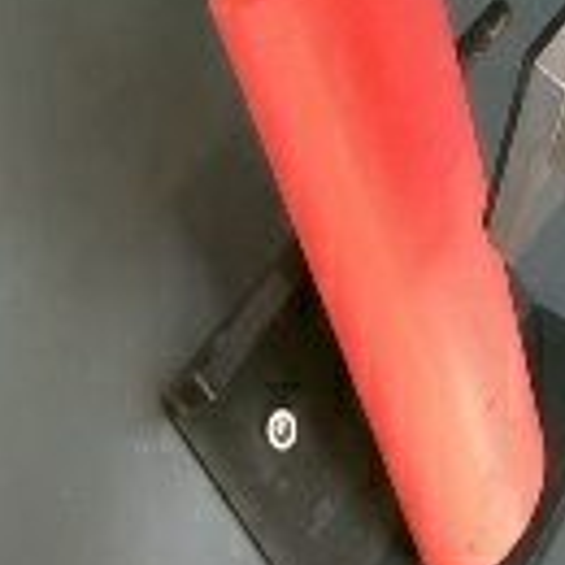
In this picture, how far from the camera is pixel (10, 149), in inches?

8.7 in

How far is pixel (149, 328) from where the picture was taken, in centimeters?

22.5 cm

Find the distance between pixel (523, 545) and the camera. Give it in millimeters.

211 mm

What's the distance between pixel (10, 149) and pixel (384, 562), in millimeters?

156 mm

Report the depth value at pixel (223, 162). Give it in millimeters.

239 mm

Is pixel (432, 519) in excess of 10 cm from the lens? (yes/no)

yes

